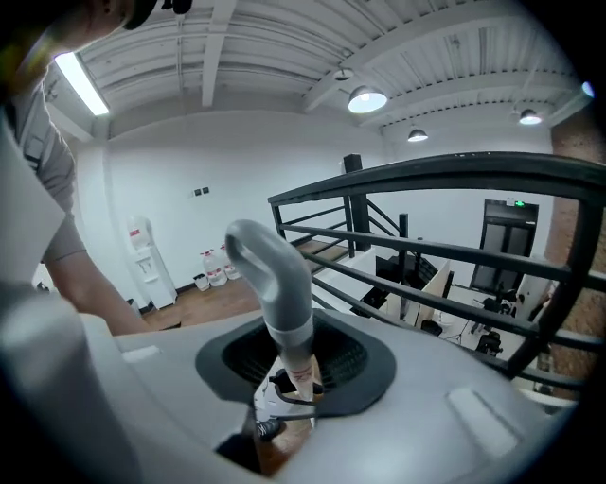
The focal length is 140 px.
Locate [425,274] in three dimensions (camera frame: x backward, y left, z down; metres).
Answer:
(-3.637, -3.994, 1.136)

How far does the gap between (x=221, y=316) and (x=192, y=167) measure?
2.048m

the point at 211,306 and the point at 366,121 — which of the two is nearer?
the point at 211,306

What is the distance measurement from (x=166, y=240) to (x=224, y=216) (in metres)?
0.971

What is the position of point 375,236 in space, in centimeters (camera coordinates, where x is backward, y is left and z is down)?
(-45.7, -25.8, -0.8)

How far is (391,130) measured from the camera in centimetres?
376.5

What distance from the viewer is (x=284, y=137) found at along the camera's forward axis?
91.83 inches

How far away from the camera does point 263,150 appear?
2.193 m

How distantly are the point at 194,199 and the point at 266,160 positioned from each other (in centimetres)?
133.0

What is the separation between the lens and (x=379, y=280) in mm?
505

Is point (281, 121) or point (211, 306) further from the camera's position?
point (281, 121)

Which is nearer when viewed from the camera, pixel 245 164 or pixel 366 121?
pixel 245 164

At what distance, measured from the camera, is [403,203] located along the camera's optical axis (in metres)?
4.293

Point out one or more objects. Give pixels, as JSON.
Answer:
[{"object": "grey handle", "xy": [276, 275]}]

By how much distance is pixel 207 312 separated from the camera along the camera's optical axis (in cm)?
137.3

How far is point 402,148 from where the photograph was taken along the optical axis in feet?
12.410

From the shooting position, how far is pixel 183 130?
1466 millimetres

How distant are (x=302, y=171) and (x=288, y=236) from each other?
51.61 inches
